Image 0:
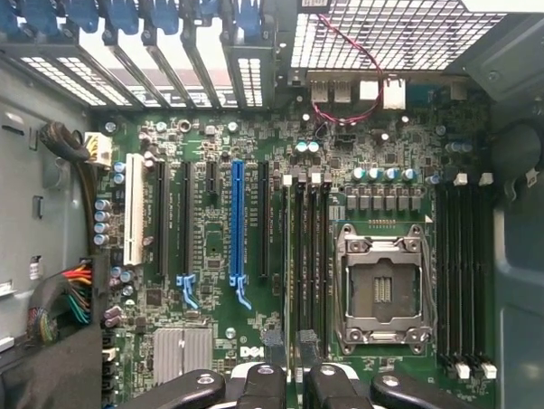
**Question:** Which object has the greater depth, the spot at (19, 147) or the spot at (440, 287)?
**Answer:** spot at (440, 287)

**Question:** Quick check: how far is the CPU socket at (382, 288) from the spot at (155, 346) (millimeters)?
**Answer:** 186

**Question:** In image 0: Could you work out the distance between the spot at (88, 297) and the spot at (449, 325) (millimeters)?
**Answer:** 282

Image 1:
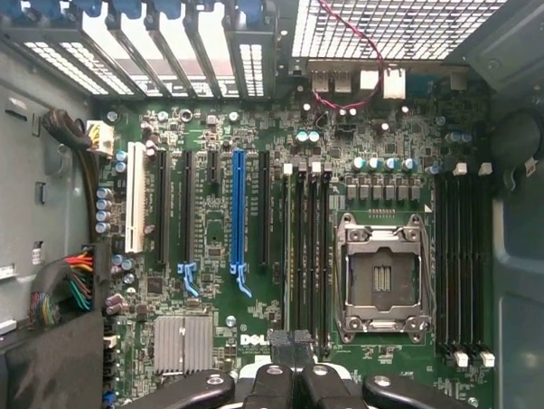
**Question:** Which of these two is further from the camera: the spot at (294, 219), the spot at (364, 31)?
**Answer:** spot at (294, 219)

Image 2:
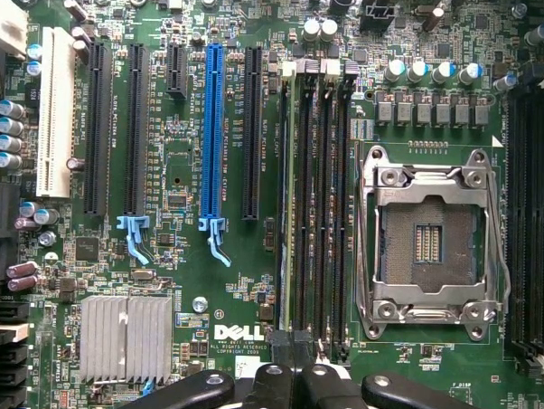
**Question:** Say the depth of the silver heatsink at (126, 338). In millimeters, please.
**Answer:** 185

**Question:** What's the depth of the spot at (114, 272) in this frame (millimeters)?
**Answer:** 191

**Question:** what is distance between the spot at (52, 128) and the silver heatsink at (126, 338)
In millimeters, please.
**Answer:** 115

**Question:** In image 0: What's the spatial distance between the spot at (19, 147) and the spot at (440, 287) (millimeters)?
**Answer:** 313

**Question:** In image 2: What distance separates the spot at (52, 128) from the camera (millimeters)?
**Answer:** 180

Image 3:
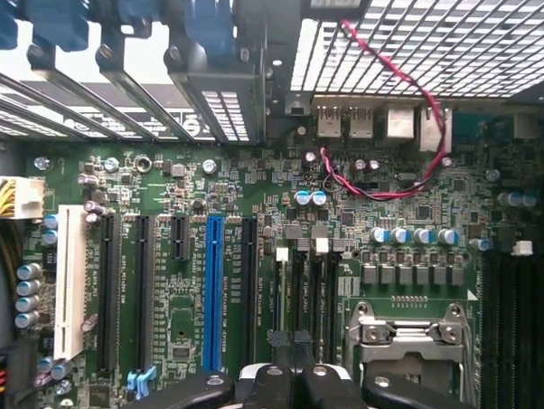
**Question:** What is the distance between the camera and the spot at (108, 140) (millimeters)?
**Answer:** 213

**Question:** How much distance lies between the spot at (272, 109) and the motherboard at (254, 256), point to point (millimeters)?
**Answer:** 84

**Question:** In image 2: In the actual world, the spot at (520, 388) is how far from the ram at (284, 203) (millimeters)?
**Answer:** 164

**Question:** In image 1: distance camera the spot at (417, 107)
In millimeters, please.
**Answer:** 297

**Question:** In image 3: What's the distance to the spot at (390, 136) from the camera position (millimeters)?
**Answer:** 188

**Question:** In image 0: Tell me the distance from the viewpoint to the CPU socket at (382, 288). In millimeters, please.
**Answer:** 285

